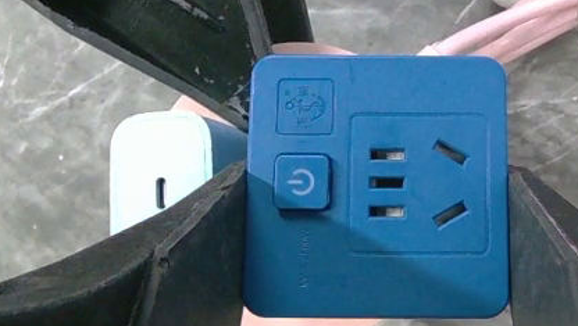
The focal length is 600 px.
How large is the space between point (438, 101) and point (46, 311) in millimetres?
88

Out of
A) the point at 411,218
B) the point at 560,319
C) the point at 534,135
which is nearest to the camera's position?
the point at 560,319

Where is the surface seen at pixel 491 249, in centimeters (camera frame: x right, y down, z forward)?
(4.4, 1.9, 12.8)

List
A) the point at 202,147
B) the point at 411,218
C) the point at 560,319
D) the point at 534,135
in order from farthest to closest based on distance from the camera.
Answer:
the point at 534,135
the point at 202,147
the point at 411,218
the point at 560,319

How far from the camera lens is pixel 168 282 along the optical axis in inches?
3.82

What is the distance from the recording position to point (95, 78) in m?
0.43

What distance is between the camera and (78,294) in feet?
0.26

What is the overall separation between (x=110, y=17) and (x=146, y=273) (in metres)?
0.13

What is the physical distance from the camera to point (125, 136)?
0.551 feet

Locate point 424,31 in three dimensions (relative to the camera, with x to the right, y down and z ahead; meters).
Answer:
(0.079, -0.077, 0.341)

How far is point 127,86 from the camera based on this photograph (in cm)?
41.7

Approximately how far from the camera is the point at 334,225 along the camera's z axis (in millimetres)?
134

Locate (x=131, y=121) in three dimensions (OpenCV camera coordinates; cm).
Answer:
(-4.0, -1.1, 16.7)

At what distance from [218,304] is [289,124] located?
4.0 centimetres

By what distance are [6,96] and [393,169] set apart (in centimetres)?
39.4

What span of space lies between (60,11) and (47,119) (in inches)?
10.22

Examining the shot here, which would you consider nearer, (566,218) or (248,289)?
(566,218)

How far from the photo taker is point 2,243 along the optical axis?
40.5 cm

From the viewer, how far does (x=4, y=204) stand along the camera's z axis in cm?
41.8

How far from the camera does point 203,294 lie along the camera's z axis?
11.2 centimetres

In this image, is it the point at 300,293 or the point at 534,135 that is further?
the point at 534,135

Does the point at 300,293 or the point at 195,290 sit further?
the point at 300,293
